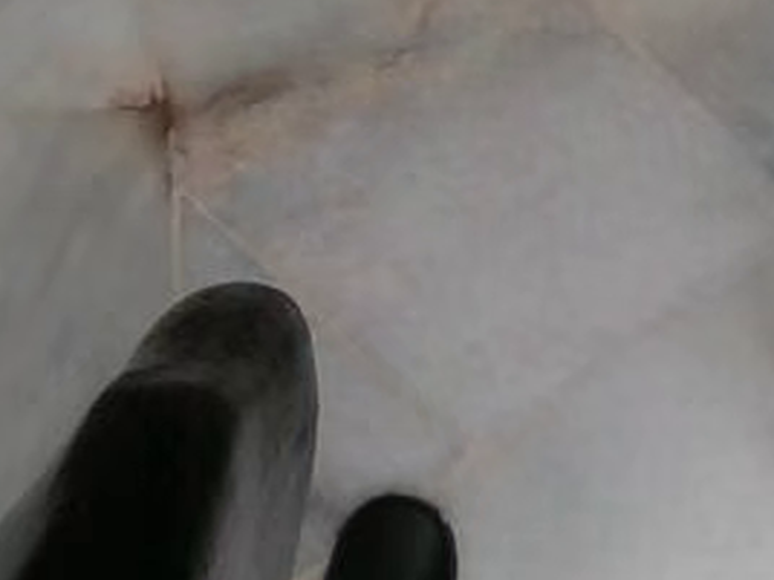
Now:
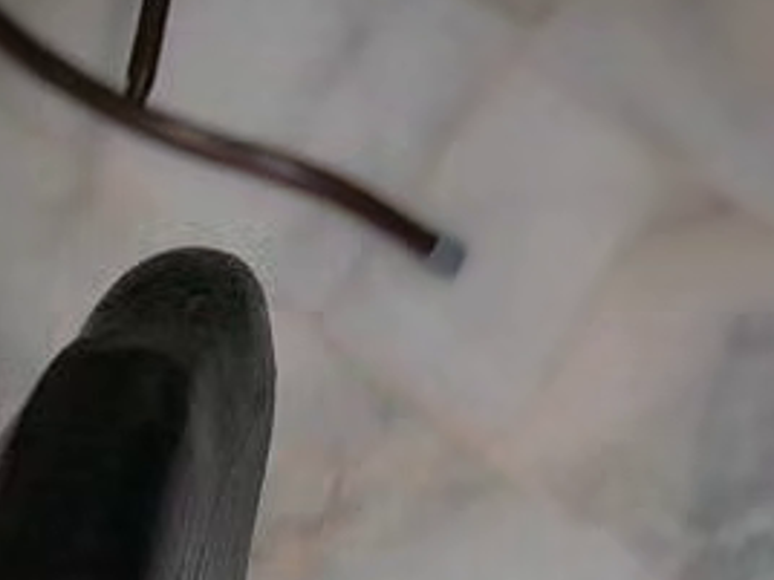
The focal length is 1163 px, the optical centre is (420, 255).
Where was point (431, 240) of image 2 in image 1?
out of view
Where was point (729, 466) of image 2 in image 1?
out of view
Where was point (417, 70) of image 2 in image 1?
out of view
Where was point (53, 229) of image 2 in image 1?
out of view
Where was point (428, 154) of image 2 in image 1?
out of view
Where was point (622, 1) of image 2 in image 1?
out of view
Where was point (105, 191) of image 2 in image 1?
out of view
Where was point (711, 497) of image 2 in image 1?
out of view
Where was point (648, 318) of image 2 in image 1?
out of view
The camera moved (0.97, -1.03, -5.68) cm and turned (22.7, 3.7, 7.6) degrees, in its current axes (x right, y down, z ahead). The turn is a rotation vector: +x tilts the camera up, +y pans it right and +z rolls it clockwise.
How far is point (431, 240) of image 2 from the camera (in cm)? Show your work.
In image 1: out of view, so can't triangulate
Estimated depth: about 76.5 cm
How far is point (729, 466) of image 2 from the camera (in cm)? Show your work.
In image 1: out of view, so can't triangulate
Estimated depth: about 72.9 cm
